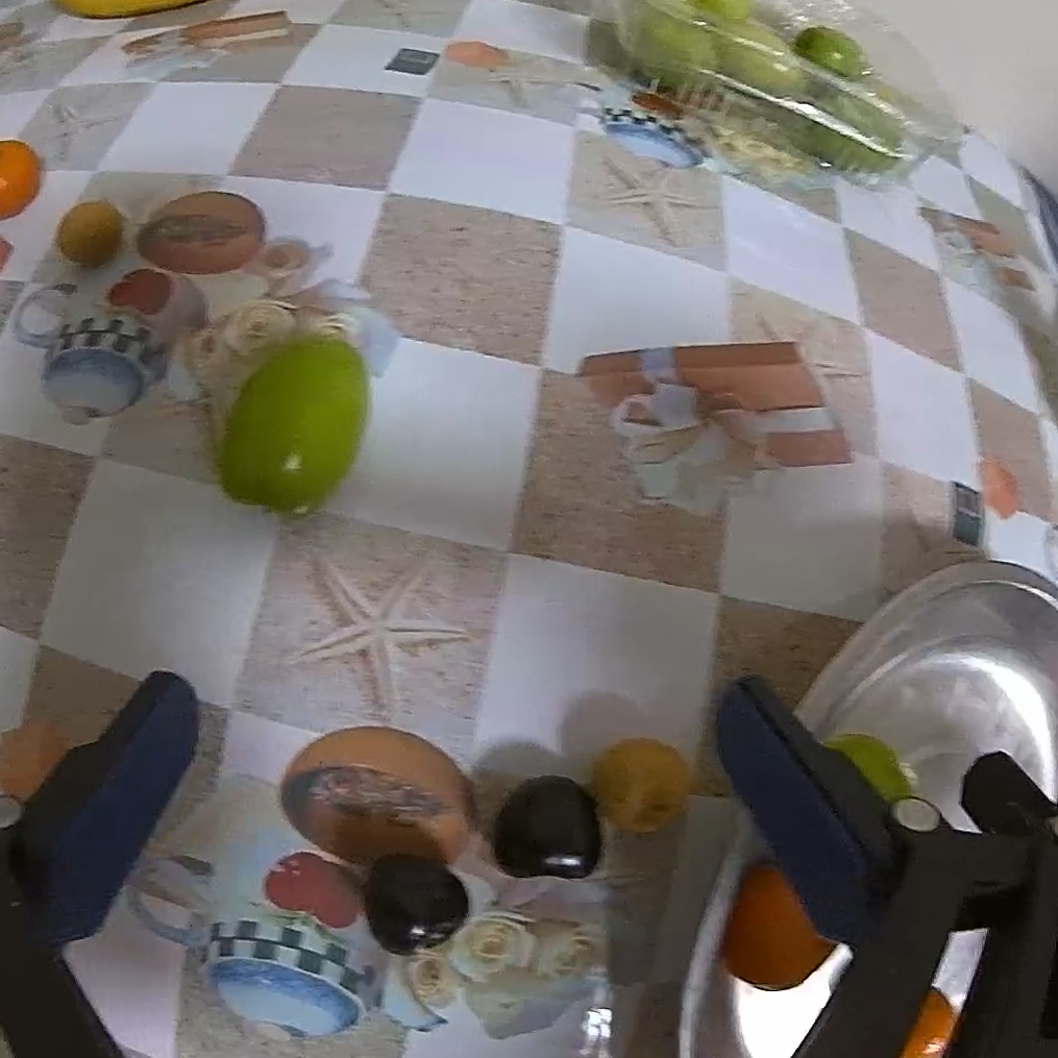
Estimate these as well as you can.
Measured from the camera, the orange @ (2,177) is 19 centimetres away.
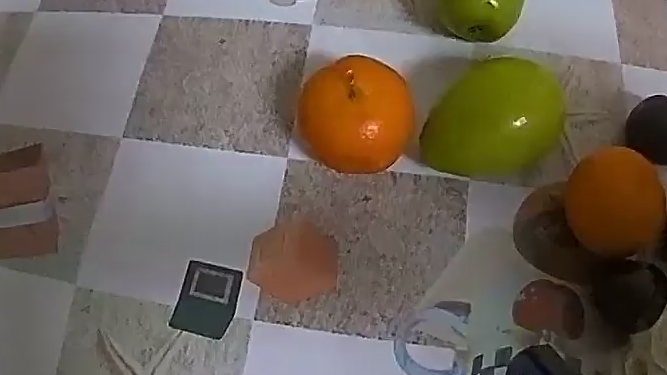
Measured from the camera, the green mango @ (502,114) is 18 centimetres away.
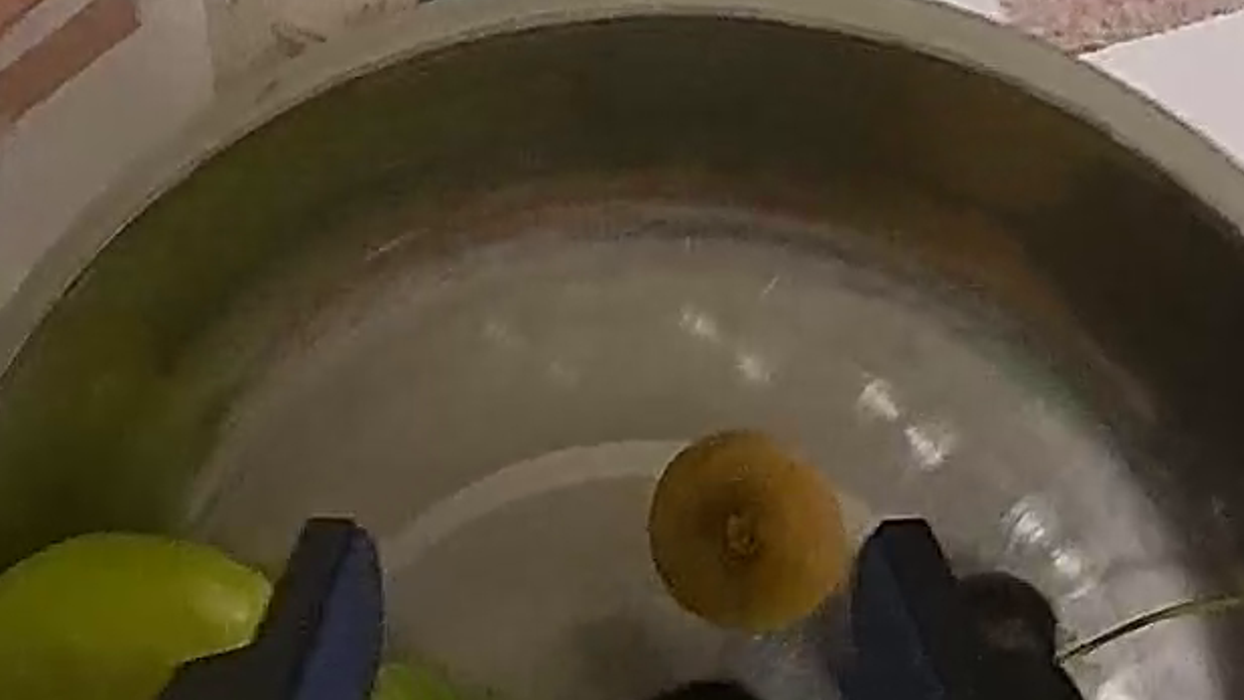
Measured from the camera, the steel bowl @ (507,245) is 19 centimetres away.
